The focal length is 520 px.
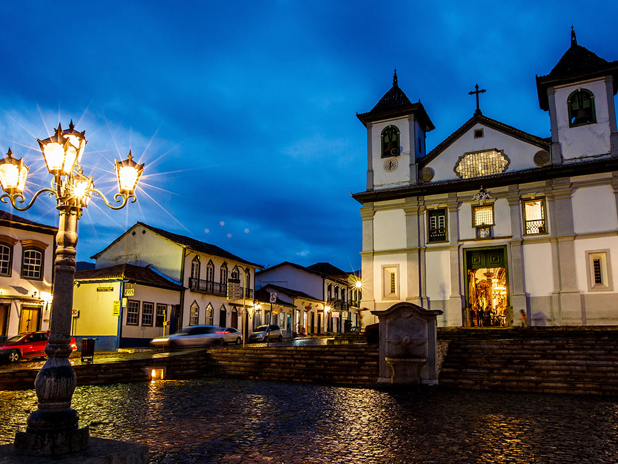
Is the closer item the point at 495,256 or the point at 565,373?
the point at 565,373

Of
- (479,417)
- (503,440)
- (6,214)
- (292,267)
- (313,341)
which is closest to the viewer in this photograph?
(503,440)

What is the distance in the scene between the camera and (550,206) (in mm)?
24875

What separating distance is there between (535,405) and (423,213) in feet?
56.1

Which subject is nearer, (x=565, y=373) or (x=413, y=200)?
(x=565, y=373)

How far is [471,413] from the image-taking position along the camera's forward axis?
31.3ft

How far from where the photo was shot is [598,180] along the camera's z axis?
23898 millimetres

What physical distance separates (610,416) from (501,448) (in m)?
3.87

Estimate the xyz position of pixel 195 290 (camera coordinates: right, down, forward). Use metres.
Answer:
(-7.56, 3.93, 34.03)

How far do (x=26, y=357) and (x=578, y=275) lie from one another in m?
23.4

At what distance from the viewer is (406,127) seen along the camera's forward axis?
28.3 m

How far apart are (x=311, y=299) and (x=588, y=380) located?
3893 centimetres

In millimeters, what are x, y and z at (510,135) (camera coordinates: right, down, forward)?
(10094, -4870, 26455)

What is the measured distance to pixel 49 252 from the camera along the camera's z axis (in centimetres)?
2418

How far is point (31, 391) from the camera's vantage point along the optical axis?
11945mm

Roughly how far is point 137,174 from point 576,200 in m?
22.9

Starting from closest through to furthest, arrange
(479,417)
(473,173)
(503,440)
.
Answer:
(503,440), (479,417), (473,173)

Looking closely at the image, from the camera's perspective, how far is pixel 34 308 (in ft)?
77.0

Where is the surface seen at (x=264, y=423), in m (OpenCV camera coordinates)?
(-0.72, 3.06, 8.22)

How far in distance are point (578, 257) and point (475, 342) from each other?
976cm

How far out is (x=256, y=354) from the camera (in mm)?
17836

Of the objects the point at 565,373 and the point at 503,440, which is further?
the point at 565,373

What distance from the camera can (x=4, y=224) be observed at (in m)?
22.2
